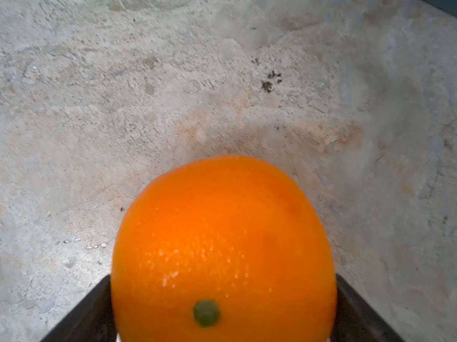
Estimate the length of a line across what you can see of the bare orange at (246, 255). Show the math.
Physical span: about 6.4 cm
Edge pixels: (113, 255), (331, 255)
Span in the image = 331 - 113 = 218 px
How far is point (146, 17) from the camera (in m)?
0.140
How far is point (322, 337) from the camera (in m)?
0.072
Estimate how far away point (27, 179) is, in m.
0.133
